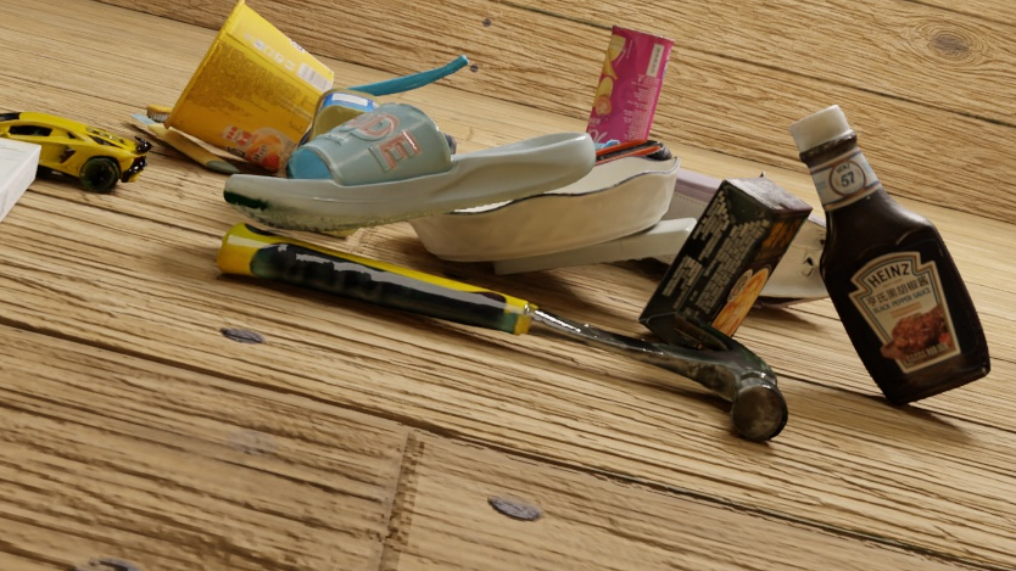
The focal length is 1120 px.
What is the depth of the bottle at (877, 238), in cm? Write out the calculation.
Edges: (815, 111), (947, 391)
Real span across the view ≈ 20.3 cm
Apparent span = √((947 − 815)² + (391 − 111)²) = 310 px
Distance = focal length × real span / apparent span = 1120 × 20.3 / 310 = 73.3 cm
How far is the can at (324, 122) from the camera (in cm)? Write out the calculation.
Edges: (351, 90), (324, 235)
Real span across the view ≈ 11.2 cm
Apparent span = √((351 − 324)² + (235 − 90)²) = 147 px
Distance = focal length × real span / apparent span = 1120 × 11.2 / 147 = 85.3 cm
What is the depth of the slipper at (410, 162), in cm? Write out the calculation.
Edges: (231, 206), (588, 134)
Real span across the view ≈ 23.2 cm
Apparent span = √((588 − 231)² + (206 − 134)²) = 364 px
Distance = focal length × real span / apparent span = 1120 × 23.2 / 364 = 71.4 cm
